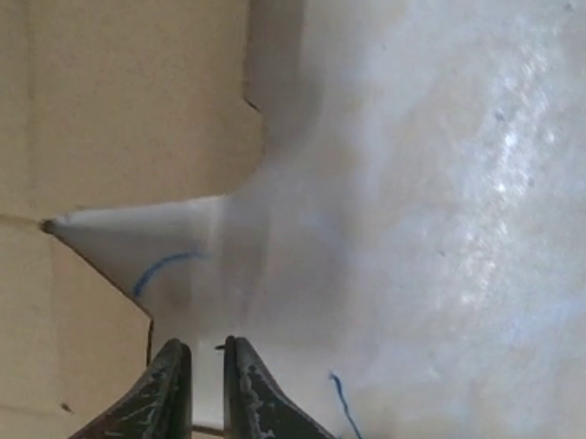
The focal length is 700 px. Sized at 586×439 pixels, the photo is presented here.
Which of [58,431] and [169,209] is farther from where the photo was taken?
[58,431]

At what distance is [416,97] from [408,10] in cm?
1.5

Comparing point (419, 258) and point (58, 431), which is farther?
point (58, 431)

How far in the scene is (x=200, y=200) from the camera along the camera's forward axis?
0.14m

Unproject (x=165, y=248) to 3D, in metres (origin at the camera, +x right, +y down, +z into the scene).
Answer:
(-0.027, 0.006, 0.146)

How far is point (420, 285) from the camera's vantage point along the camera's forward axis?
146 millimetres

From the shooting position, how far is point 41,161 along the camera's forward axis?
0.14 metres

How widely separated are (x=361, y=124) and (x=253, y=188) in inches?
0.97

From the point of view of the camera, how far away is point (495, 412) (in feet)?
0.51

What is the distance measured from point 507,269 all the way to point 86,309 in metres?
0.09

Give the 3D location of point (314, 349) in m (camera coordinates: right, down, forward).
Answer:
(0.004, 0.029, 0.153)

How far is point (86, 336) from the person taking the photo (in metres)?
0.15

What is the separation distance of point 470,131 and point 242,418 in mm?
69

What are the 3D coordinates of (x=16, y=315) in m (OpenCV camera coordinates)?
(-0.064, 0.022, 0.155)

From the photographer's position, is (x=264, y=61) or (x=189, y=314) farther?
(x=189, y=314)

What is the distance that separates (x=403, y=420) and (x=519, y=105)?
73mm

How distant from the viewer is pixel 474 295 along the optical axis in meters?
0.15

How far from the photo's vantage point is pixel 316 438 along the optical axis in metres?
0.09

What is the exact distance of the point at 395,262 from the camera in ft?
0.47

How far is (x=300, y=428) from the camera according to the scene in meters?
0.09
